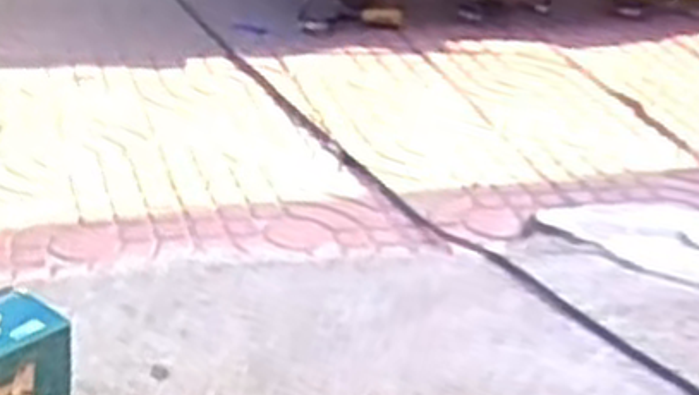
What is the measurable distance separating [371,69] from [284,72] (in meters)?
0.169

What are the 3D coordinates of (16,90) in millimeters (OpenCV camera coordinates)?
(-573, -185, 2189)

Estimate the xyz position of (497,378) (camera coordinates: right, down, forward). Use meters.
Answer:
(0.167, 0.206, 1.478)

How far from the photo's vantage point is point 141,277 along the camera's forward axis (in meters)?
1.600

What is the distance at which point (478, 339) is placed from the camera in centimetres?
153.1

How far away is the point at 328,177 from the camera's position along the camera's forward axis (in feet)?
6.493

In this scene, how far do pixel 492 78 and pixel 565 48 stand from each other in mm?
272

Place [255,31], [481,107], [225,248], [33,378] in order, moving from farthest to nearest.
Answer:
[255,31] → [481,107] → [225,248] → [33,378]

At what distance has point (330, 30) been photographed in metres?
2.607

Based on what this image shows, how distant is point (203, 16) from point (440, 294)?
122.4cm

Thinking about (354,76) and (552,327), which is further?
(354,76)

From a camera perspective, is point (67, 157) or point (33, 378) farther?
point (67, 157)

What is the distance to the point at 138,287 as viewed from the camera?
1558 millimetres

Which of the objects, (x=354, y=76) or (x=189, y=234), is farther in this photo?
(x=354, y=76)

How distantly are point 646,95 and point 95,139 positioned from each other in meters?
1.148

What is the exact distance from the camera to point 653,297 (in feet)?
5.548

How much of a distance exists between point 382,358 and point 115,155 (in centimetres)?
69.7

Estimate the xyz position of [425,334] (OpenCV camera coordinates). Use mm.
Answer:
(88, 160, 1519)

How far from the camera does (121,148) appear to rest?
201.9cm

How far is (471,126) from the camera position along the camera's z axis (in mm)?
2267

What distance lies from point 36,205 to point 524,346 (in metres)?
0.733

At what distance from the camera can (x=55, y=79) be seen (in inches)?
88.77

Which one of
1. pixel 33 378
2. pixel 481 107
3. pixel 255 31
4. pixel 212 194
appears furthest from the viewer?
pixel 255 31
